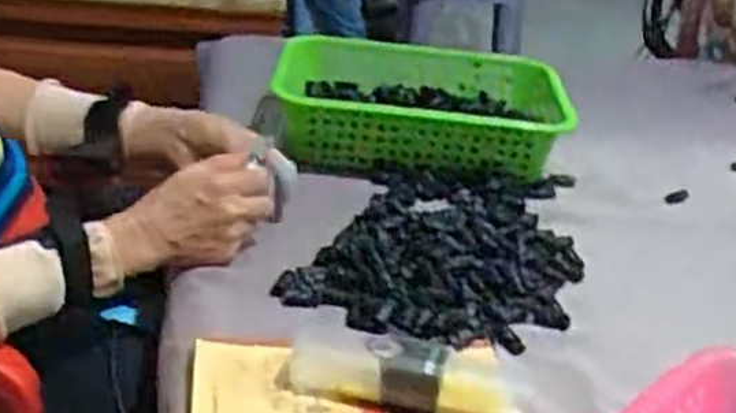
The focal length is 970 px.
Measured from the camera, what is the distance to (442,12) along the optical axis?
9.413 feet

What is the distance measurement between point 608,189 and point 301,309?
16.15 inches

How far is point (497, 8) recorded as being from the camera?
2869mm

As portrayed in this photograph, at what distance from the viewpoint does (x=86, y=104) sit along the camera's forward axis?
0.907m

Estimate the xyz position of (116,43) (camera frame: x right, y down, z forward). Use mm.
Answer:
(-492, -321, 1884)

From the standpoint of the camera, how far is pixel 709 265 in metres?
0.892

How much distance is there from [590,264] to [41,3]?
1361mm

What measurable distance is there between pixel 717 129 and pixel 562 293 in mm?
501

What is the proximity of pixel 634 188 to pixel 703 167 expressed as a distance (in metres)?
0.102

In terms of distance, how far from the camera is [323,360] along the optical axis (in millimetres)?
647

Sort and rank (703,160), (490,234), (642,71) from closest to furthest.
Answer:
(490,234)
(703,160)
(642,71)

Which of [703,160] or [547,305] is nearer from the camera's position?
[547,305]

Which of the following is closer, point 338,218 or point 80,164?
point 338,218

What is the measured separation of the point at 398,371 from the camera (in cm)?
62.8

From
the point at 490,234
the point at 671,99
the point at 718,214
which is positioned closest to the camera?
the point at 490,234

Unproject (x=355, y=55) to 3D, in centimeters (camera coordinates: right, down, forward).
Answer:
(-1.5, -17.1, 109.5)

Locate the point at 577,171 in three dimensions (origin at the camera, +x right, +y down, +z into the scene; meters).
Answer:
(0.220, -0.037, 1.026)

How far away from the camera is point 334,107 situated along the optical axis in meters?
0.932

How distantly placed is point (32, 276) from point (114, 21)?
1.215 metres

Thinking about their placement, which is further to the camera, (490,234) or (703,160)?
(703,160)

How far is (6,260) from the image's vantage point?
2.285ft

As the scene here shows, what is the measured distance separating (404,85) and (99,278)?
48.1 cm

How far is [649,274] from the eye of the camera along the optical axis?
862 mm
